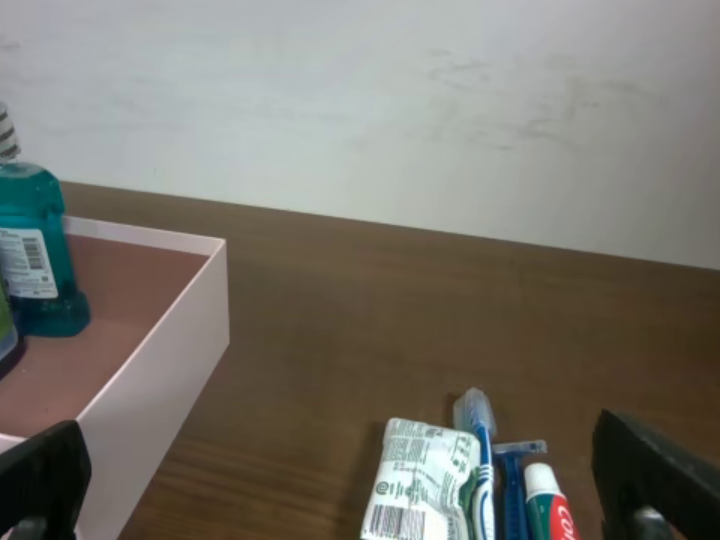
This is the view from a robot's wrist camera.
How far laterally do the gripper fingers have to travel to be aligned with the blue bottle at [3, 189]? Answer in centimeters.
It comes to 20.6 centimetres left.
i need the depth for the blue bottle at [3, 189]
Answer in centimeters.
Maybe 31.1 centimetres.
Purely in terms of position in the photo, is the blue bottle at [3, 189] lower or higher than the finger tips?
In the photo, the blue bottle at [3, 189] appears higher than the finger tips.
